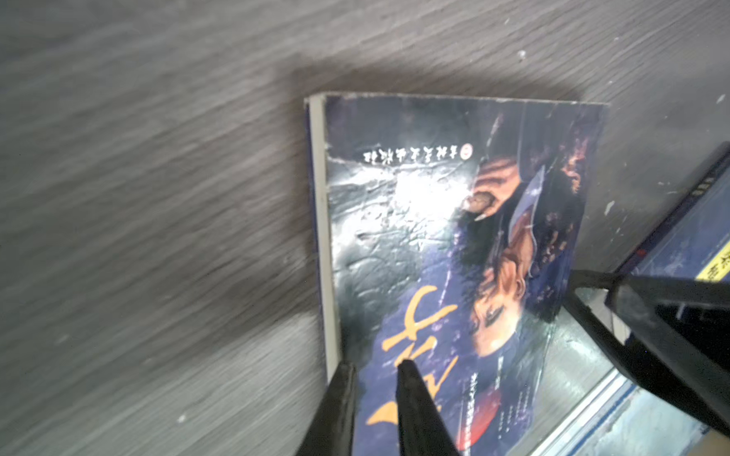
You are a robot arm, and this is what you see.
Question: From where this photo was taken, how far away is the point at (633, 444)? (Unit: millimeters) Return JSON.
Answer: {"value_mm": 377}

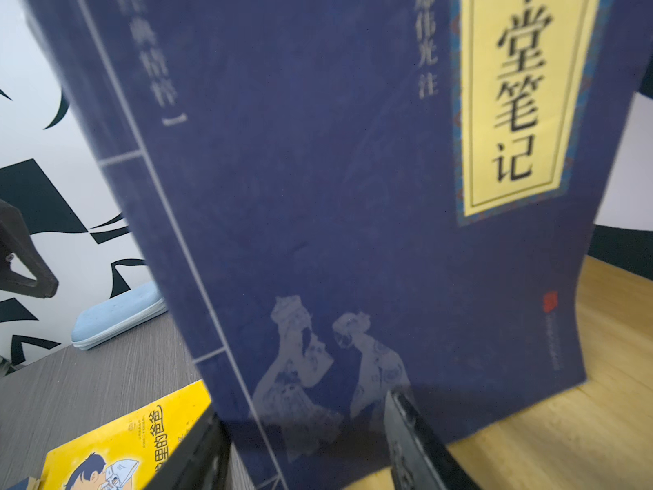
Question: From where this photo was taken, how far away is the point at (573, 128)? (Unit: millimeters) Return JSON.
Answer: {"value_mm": 85}

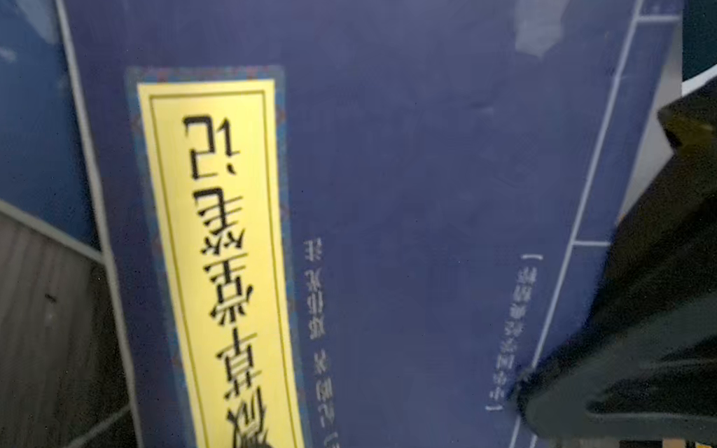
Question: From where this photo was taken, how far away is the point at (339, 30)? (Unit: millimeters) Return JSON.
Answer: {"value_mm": 87}

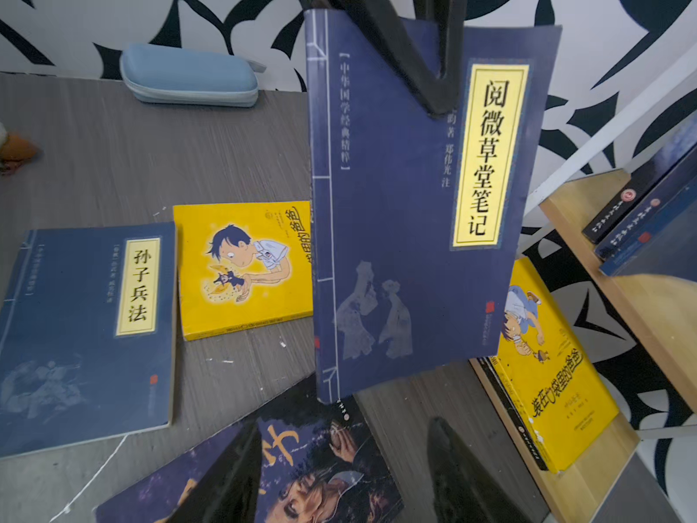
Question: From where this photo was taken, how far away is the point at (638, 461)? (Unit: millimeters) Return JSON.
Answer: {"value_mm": 431}

